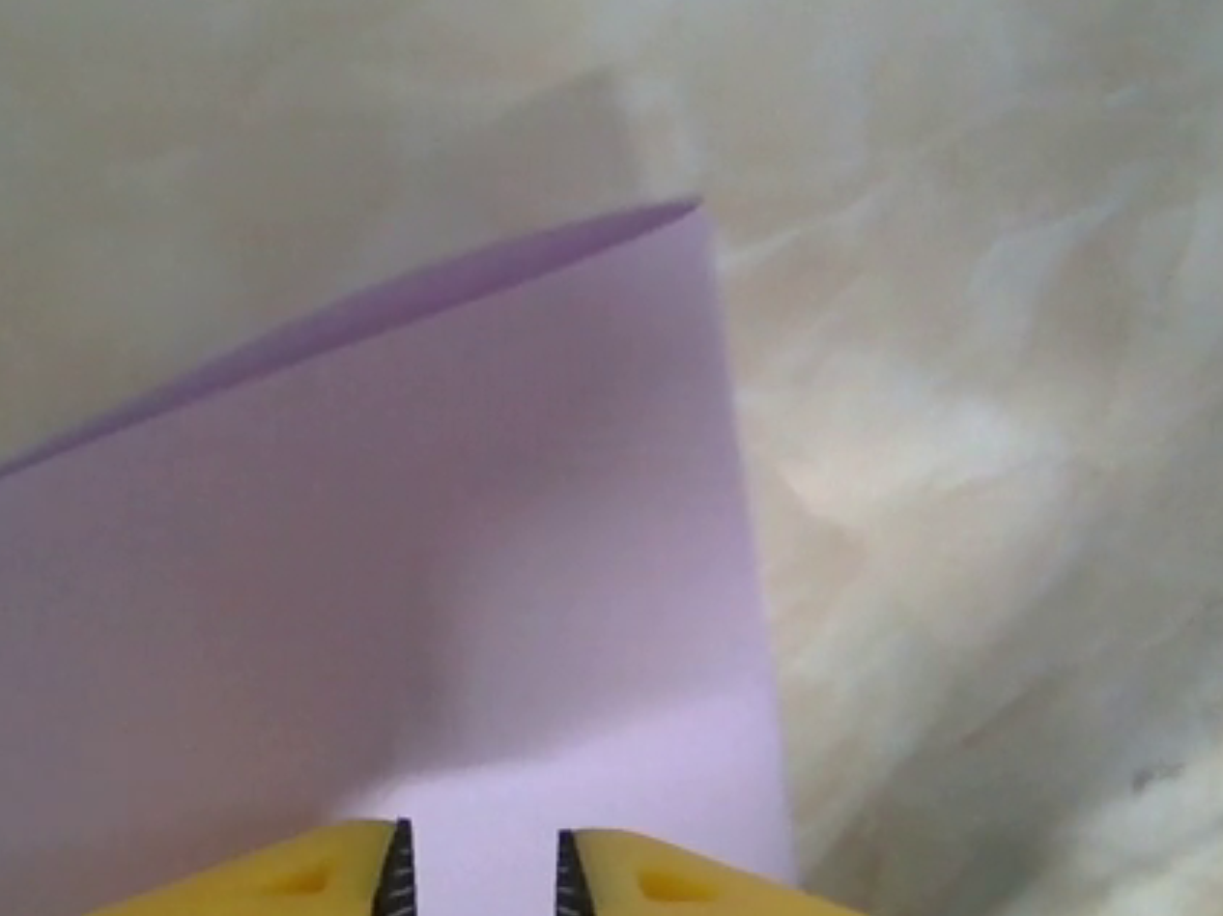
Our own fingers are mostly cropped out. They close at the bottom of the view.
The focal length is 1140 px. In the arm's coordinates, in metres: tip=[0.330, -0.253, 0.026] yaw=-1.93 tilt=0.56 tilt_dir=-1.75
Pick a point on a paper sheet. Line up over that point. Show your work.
Paper sheet: at (297, 630)
Spot straight below the gripper: (416, 799)
Gap right in the image ≈ -0.011 m
Gap up in the image ≈ 0.020 m
Image right, in the arm's axes = (cos(yaw), sin(yaw)) = (cos(-1.93), sin(-1.93)) = (-0.352, -0.936)
Image up, in the arm's axes = (-sin(yaw), cos(yaw)) = (0.936, -0.352)
Move = gap right × image right + gap up × image up = -0.011 × (-0.352, -0.936) + 0.020 × (0.936, -0.352) = (0.023, 0.003) m
Goal = tip + move = (0.330, -0.253) + (0.023, 0.003) = (0.353, -0.250) m
Length of the move = √(0.023² + 0.003²) = 0.023 m
Lined up to begin with (within 0.02 m)? 0.023 ≥ 0.02, so no
